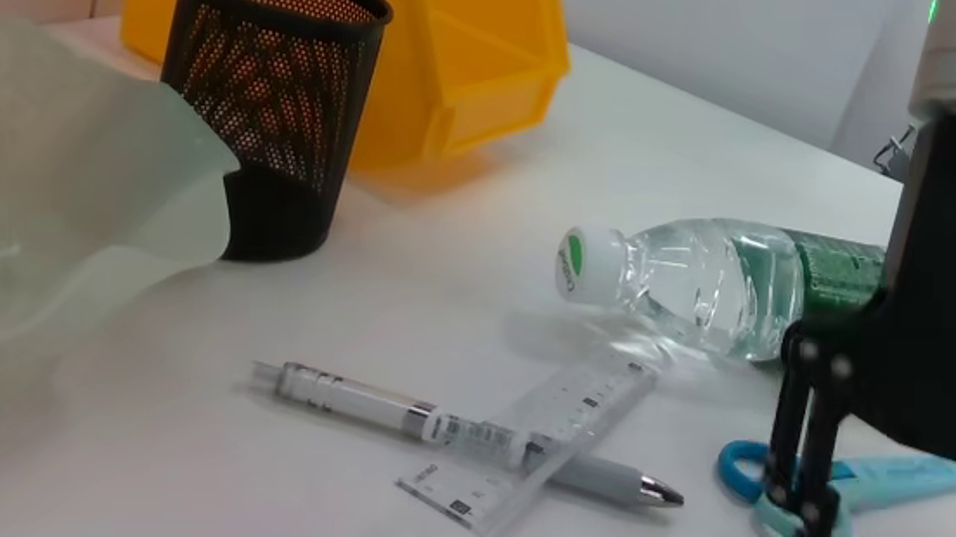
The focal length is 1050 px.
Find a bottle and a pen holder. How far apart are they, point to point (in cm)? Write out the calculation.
Bottle: at (721, 286), depth ≈ 44.3 cm
Pen holder: at (274, 35), depth ≈ 38.5 cm
Gap in the image plane ≈ 20.0 cm
Depth gap = 44.3 − 38.5 = 5.8 cm
Straight-line distance = √(gap in the image plane² + depth gap²) = √(20.0² + 5.8²) = 20.8 cm
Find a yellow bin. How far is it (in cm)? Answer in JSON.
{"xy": [475, 52], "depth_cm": 62.0}
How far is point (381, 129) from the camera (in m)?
0.512
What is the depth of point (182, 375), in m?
0.344
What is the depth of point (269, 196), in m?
0.412
